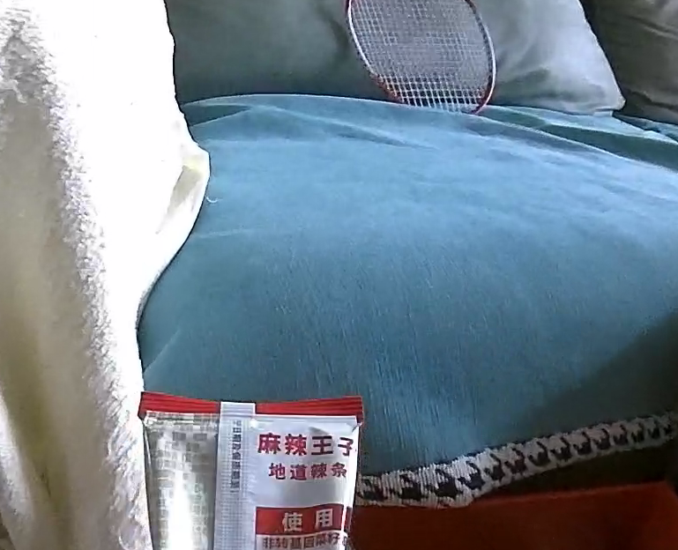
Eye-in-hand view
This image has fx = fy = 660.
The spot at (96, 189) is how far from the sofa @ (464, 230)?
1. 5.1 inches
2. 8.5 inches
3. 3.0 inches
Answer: 2
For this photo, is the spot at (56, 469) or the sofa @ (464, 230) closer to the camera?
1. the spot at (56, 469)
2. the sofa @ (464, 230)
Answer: 1
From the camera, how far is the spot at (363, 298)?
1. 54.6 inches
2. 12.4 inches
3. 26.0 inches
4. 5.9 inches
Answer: 2
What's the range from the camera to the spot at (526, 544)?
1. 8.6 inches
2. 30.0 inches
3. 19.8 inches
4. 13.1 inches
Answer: 4
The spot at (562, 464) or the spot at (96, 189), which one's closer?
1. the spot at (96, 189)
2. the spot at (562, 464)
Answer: 1
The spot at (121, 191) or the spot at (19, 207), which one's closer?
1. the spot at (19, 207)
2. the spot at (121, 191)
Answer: 1
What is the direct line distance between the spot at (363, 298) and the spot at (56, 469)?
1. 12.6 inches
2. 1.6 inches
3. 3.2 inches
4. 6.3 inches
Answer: 4
